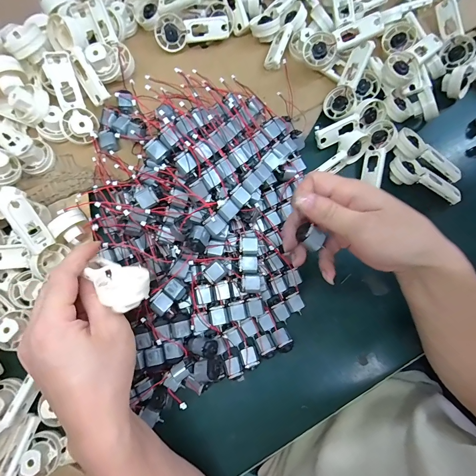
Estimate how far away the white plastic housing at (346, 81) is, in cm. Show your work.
Edge pixels: (372, 40), (332, 120)
True size ≈ 11.1 cm
Size in pixels = √((372 − 332)² + (120 − 40)²) = 89 px
Focal length ≈ 290 px
Depth = focal length × true size / size in pixels = 290 × 11.1 / 89 = 36.2 cm
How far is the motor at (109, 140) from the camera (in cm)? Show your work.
Edge pixels: (108, 130), (109, 152)
True size ≈ 2.6 cm
Size in pixels = √((109 − 108)² + (152 − 130)²) = 22 px
Depth = focal length × true size / size in pixels = 290 × 2.6 / 22 = 34.3 cm
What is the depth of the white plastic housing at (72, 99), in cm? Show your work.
Edge pixels: (46, 52), (87, 144)
True size ≈ 11.1 cm
Size in pixels = √((87 − 46)² + (144 − 52)²) = 101 px
Depth = focal length × true size / size in pixels = 290 × 11.1 / 101 = 31.9 cm
